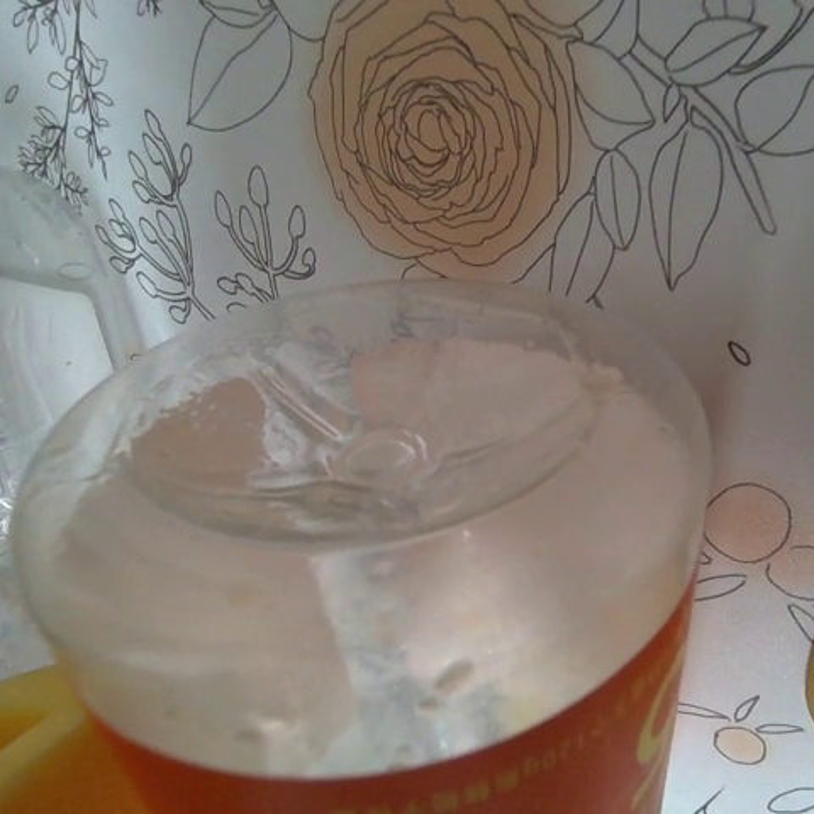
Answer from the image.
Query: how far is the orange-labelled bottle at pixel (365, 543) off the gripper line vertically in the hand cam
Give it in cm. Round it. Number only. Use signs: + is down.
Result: -2
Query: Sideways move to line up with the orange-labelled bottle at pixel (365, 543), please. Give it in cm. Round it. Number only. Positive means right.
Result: -2
